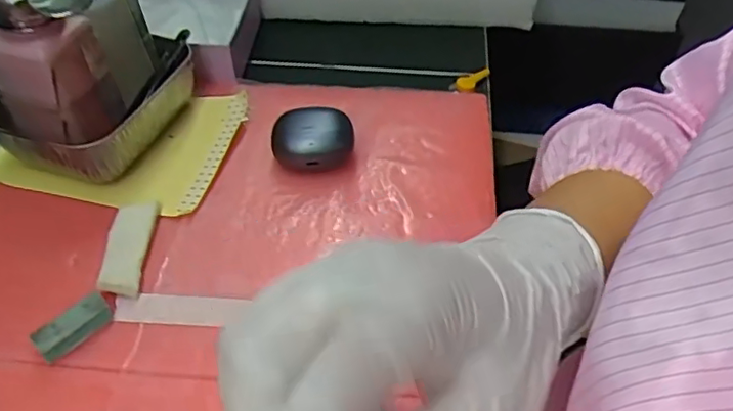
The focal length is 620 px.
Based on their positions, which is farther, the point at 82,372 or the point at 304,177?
the point at 304,177

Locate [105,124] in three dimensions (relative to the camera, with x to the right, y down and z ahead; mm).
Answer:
(-168, -53, 400)

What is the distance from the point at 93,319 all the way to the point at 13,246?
0.275 feet

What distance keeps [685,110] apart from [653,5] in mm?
1200

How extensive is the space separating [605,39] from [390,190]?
1130mm

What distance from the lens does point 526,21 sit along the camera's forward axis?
0.578 meters

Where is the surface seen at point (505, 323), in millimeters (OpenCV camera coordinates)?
(40, 34, 177)

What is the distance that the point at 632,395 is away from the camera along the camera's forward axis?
0.179 m

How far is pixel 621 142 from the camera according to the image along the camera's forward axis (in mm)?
300

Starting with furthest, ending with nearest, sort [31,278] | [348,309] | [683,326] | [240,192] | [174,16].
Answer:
[174,16] > [240,192] > [31,278] > [683,326] > [348,309]

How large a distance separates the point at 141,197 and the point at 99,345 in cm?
10.7

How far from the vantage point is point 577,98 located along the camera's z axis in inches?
55.95

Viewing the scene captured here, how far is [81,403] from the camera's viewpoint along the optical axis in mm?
319

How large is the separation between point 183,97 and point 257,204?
0.125 metres

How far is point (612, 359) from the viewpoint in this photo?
0.624 feet

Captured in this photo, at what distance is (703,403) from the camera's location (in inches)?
6.75

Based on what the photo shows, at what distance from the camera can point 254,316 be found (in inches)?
6.80

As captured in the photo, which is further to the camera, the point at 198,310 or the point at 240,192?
the point at 240,192

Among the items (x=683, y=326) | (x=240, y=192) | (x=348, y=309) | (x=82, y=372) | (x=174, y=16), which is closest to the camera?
(x=348, y=309)

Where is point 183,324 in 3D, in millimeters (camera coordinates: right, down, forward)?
(-103, 67, 350)

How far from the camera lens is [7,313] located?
0.355 metres

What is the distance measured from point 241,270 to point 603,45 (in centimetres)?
123.1

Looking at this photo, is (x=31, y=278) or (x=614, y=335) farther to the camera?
(x=31, y=278)
